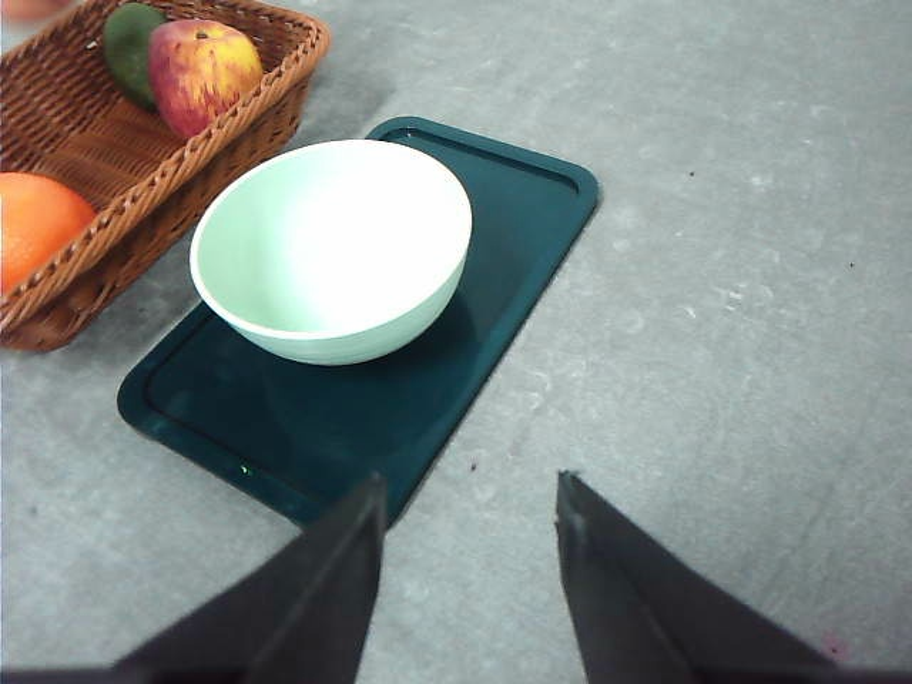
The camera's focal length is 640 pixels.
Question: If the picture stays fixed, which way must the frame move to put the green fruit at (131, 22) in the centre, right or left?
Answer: left

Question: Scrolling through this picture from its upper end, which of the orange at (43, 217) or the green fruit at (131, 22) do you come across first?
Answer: the green fruit

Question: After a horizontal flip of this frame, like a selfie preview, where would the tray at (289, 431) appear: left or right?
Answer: right

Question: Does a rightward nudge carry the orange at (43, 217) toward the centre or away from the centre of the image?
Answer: toward the centre

